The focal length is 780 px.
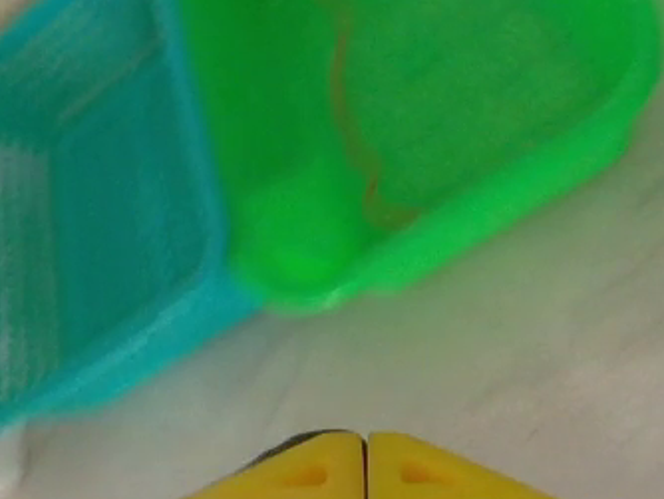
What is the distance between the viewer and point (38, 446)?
2.033 ft

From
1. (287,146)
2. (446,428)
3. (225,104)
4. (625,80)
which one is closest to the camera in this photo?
(625,80)

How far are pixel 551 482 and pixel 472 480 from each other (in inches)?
13.83

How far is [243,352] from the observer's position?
1.769 feet

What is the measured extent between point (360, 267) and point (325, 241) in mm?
111

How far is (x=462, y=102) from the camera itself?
0.50 meters

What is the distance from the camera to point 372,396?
1.558 feet

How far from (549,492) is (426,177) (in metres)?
0.20

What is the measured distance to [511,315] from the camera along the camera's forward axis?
44.3cm

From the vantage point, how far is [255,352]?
53.4 cm

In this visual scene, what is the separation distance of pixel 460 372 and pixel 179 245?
25.3 cm

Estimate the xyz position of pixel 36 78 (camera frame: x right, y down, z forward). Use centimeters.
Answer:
(-26.5, -15.4, 69.5)

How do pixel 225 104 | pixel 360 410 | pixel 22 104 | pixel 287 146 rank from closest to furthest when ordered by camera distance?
pixel 360 410
pixel 225 104
pixel 287 146
pixel 22 104

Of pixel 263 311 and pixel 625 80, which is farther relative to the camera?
pixel 263 311

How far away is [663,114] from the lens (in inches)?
16.94

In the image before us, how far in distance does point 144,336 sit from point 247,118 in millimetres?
163

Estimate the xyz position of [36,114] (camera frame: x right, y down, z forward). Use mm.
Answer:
(-273, -126, 721)

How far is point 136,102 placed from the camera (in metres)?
0.69

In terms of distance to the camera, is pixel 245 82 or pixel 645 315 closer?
pixel 645 315

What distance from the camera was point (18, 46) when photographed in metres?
0.66

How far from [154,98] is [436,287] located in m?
0.34

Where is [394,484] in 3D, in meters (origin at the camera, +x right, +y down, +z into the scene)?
(0.006, 0.023, 0.079)

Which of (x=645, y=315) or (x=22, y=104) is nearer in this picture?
(x=645, y=315)
